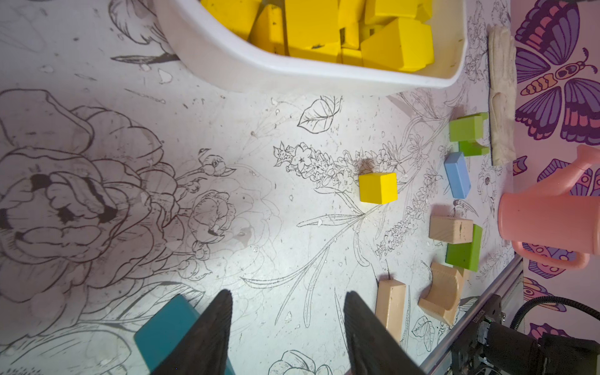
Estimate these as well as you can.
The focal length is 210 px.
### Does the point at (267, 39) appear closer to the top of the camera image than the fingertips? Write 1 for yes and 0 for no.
1.

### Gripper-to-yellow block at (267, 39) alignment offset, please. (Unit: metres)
Left by 0.013 m; up by 0.103 m.

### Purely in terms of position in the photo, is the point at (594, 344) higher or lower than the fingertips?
Lower.

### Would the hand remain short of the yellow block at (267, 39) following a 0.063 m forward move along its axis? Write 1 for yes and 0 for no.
1

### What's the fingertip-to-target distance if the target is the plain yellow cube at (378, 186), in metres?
About 0.136 m.

